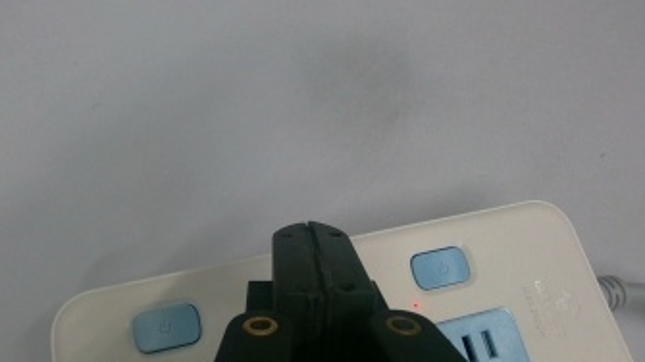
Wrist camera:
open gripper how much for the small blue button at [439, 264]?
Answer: 1.0 cm.
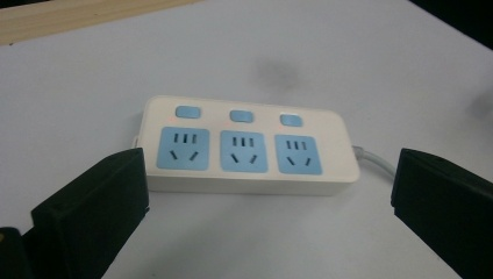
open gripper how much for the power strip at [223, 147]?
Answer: 7.2 cm.
